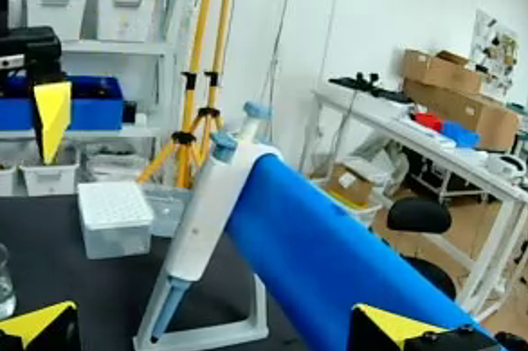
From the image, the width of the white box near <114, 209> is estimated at 106 millimeters.
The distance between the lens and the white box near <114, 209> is 566 millimeters.
